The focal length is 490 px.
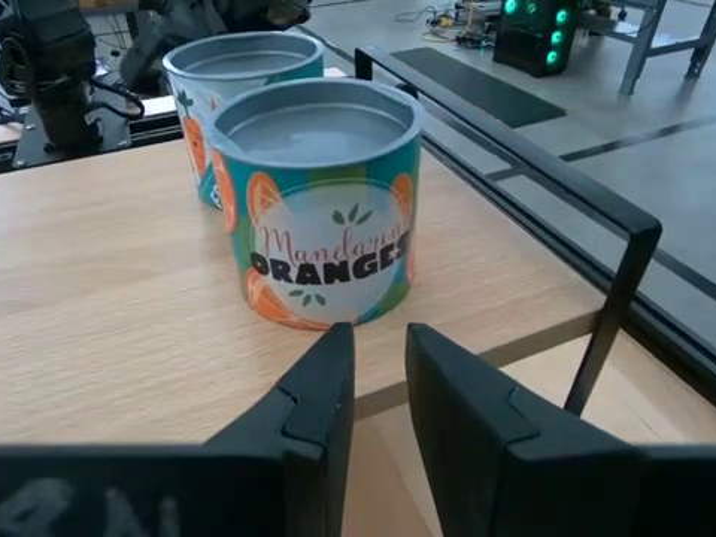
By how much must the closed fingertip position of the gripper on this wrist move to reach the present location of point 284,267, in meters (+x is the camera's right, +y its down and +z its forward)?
(-0.027, -0.018, 0.028)

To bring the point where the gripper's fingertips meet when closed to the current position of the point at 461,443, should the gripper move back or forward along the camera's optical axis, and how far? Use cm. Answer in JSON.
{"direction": "back", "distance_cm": 3.2}

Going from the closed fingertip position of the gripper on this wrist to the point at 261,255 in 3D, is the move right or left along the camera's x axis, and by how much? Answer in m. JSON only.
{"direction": "left", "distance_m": 0.034}

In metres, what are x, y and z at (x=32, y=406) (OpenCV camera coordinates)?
(-0.094, 0.040, 0.136)

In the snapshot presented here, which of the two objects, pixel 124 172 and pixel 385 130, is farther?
pixel 124 172

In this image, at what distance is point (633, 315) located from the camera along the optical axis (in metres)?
0.336

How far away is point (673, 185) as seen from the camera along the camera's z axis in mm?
2268

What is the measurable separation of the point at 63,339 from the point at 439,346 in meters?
0.129

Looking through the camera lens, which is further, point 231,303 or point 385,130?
point 231,303

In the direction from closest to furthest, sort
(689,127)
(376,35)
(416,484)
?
(416,484) → (689,127) → (376,35)

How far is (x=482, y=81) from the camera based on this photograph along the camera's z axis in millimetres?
3273

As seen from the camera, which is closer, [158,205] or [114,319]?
[114,319]

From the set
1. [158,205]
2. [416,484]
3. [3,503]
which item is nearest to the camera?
[3,503]

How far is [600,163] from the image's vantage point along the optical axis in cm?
243.1

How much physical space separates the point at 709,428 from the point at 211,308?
28.5 cm

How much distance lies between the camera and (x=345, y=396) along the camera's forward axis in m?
0.077

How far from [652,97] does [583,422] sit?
11.847 feet

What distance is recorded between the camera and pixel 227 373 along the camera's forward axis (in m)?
0.145

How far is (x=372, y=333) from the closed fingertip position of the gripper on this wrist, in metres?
0.047

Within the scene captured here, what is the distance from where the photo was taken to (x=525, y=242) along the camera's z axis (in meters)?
0.193

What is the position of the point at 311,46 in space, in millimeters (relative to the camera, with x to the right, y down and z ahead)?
(-20, -94, 206)

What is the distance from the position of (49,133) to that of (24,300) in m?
0.454

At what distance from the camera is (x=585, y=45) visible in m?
3.745

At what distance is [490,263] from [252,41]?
0.144 meters

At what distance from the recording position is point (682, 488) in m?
0.037

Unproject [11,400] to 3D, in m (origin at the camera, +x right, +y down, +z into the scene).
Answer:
(-0.102, 0.039, 0.138)

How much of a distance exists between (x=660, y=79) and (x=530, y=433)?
3949 mm
